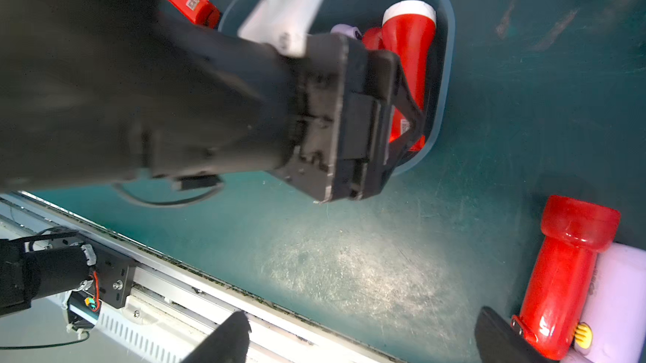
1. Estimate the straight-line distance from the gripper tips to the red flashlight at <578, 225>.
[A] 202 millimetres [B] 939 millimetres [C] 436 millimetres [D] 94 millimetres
A
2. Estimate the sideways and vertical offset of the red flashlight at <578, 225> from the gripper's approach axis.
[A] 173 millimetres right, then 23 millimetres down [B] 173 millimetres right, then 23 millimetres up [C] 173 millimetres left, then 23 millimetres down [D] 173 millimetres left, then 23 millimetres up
A
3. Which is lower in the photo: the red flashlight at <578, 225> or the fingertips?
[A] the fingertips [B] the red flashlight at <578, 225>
A
